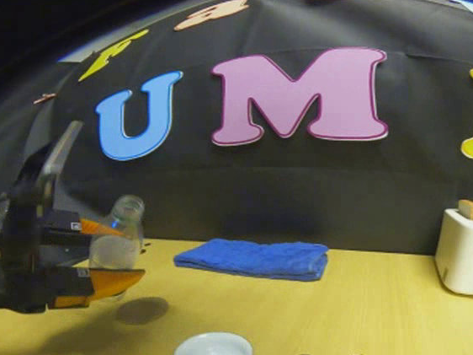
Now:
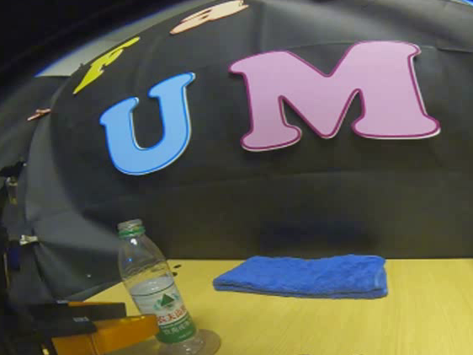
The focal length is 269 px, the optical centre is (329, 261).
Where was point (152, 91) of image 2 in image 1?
[144, 86]
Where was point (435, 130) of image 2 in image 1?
[383, 133]
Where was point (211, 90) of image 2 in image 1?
[194, 88]
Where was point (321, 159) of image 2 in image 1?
[281, 155]
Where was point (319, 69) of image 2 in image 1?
[288, 74]
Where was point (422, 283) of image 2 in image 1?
[357, 272]
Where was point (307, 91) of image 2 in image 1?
[273, 94]
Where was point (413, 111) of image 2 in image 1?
[365, 115]
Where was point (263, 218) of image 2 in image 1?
[225, 205]
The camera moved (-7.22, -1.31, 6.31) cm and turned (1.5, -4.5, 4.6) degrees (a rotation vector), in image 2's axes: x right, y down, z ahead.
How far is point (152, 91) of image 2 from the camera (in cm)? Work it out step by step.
In image 1: (144, 86)
Lens distortion: too large to triangulate
Depth by eye ≈ 41.8 cm
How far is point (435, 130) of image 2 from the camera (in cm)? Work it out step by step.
In image 1: (383, 133)
Lens distortion: too large to triangulate
Depth by eye ≈ 42.6 cm
